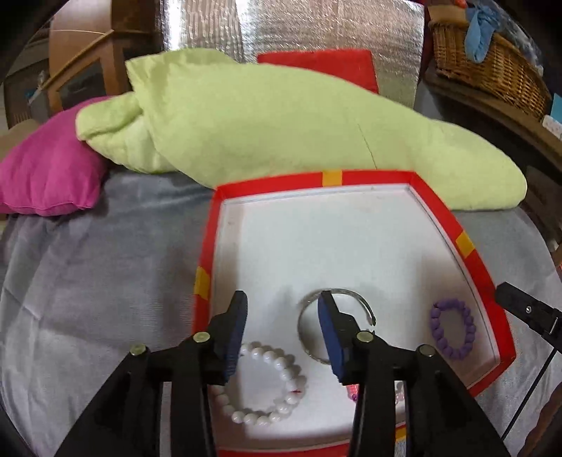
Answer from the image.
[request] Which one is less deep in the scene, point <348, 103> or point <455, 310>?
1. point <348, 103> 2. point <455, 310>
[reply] 2. point <455, 310>
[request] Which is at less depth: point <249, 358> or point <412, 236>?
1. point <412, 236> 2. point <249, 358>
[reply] 2. point <249, 358>
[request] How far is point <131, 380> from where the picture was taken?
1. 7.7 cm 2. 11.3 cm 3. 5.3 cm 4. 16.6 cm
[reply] 3. 5.3 cm
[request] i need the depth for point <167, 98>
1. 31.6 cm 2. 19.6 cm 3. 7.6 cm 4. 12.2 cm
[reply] 2. 19.6 cm
